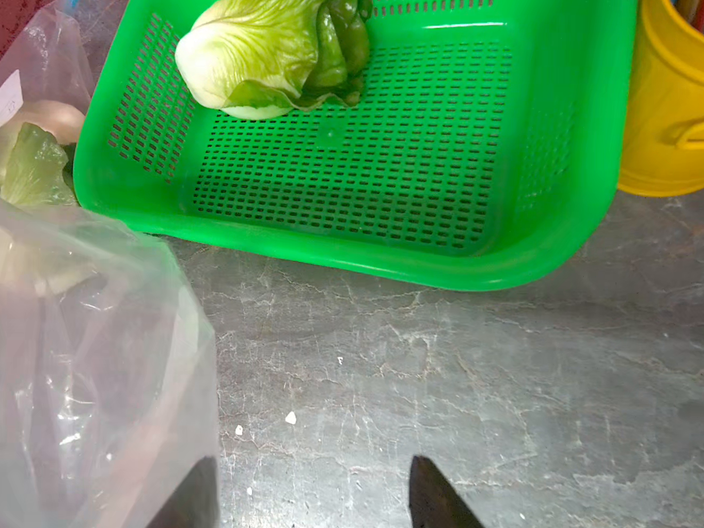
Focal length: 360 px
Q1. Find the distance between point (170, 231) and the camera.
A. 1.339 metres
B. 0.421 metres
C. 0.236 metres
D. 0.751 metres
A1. C

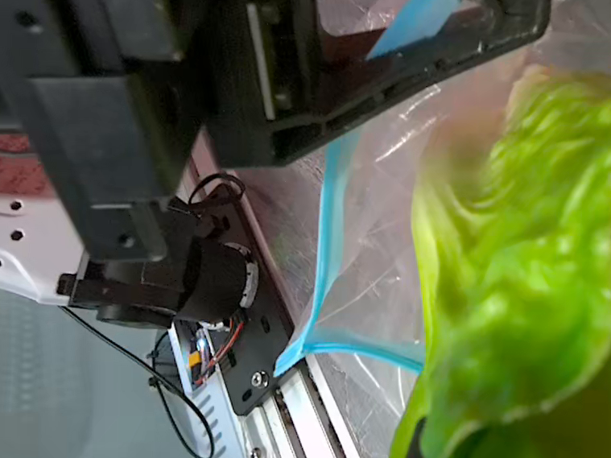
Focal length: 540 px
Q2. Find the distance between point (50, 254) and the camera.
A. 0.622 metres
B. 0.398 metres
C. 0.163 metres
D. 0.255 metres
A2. B

